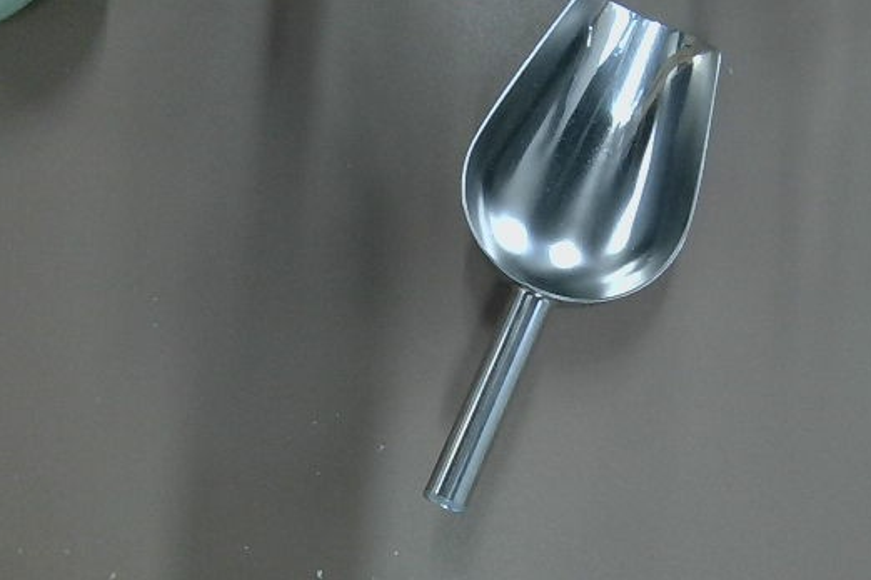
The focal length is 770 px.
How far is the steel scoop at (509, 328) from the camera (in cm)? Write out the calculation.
Real size ≈ 23.2 cm
Opposite edges: (425, 496), (662, 23)
Size in the image = √((662 - 425)² + (496 - 23)²) = 529 px
Distance = focal length · real size / size in the image = 770 · 23.2 / 529 = 33.8 cm
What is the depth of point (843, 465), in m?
0.361
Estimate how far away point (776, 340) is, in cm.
36.1
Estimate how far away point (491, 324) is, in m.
0.362
